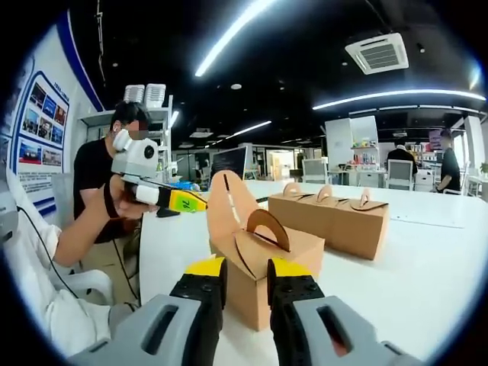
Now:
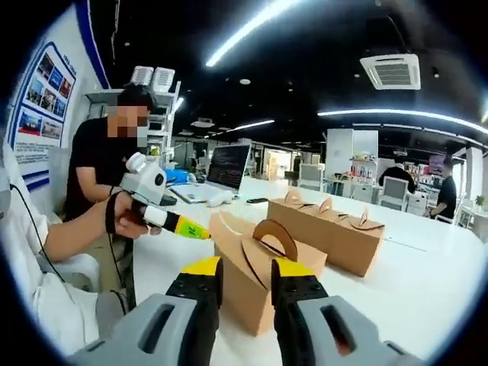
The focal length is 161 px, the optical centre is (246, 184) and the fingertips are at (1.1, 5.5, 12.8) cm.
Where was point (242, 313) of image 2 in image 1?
[241, 306]
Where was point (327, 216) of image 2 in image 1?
[328, 203]
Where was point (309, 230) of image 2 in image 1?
[310, 219]
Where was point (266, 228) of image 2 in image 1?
[258, 219]
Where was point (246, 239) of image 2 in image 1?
[240, 233]
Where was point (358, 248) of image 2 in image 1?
[362, 231]
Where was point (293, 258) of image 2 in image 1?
[286, 248]
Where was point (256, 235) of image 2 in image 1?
[249, 227]
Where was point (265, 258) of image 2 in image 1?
[259, 250]
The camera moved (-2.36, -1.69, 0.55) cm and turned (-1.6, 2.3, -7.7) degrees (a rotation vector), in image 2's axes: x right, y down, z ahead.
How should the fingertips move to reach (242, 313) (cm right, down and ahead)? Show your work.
Match in image 1: (241, 306)
Lens distortion: too large to triangulate
Depth ≈ 13.6 cm
Right of the camera ≈ -0.5 cm
Down from the camera ≈ 14.3 cm
Offset = (right, down, depth) − fingertips = (-0.5, 14.3, 13.6) − (1.1, 5.5, 12.8) = (-1.6, 8.8, 0.8) cm
If I closed now, would that point be between the fingertips? no
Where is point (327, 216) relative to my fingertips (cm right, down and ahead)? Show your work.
Match in image 1: (328, 203)
Lens distortion: too large to triangulate
Depth ≈ 30.2 cm
Right of the camera ≈ 16.8 cm
Down from the camera ≈ 6.7 cm
Offset = (right, down, depth) − fingertips = (16.8, 6.7, 30.2) − (1.1, 5.5, 12.8) = (15.7, 1.2, 17.4) cm
If I closed now, would that point be between the fingertips? no
